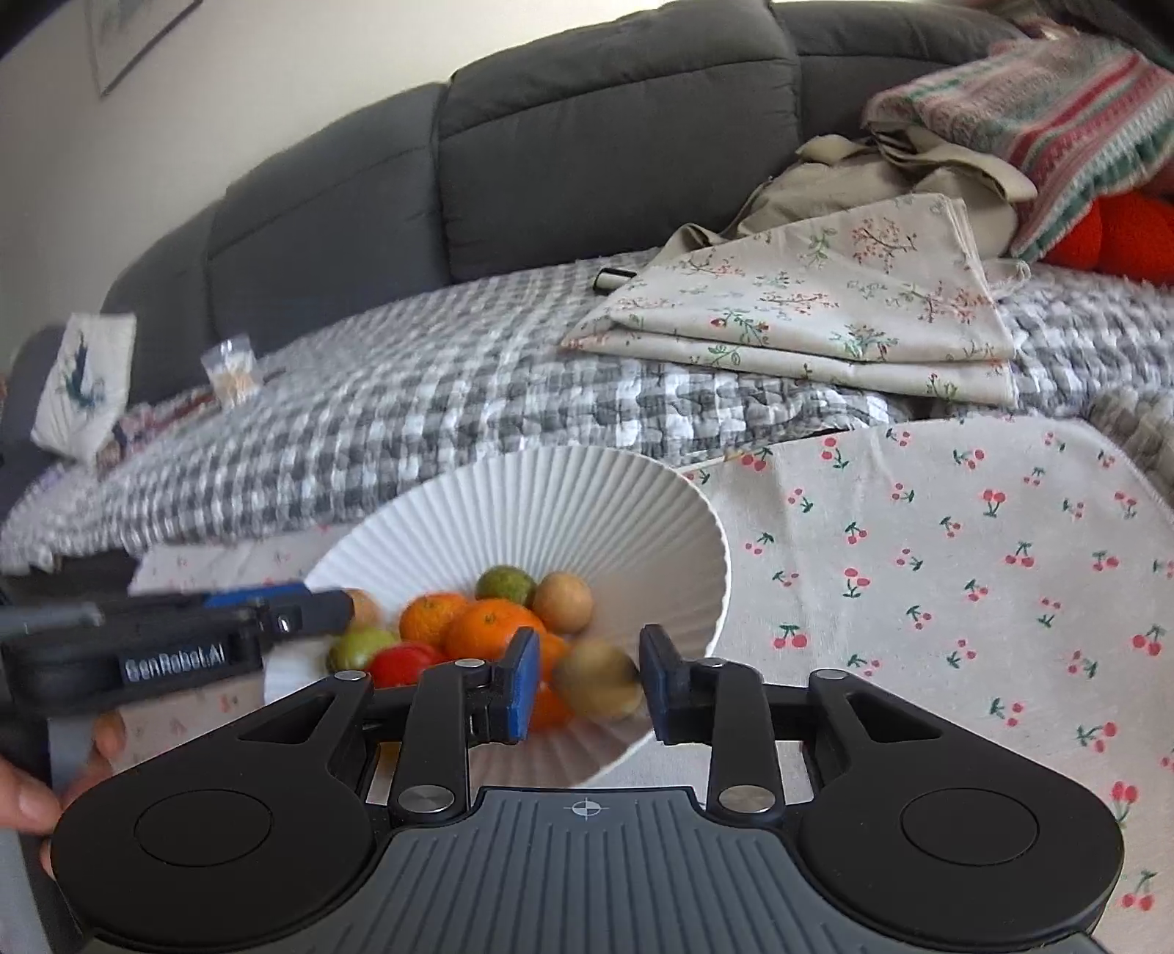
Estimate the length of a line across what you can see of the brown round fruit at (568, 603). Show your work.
Actual size ~ 2.6 cm
Endpoints: (533, 595), (593, 610)
Apparent size = sqrt((593 - 533)**2 + (610 - 595)**2) = 62 px
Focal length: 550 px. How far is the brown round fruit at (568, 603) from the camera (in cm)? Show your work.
Depth = focal length * actual size / apparent size = 550 * 2.6 / 62 = 23.1 cm
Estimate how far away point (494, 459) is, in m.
0.311
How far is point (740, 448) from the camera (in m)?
0.295
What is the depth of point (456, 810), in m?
0.056
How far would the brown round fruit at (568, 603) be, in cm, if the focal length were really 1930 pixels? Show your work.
Depth = focal length * actual size / apparent size = 1930 * 2.6 / 62 = 80.9 cm
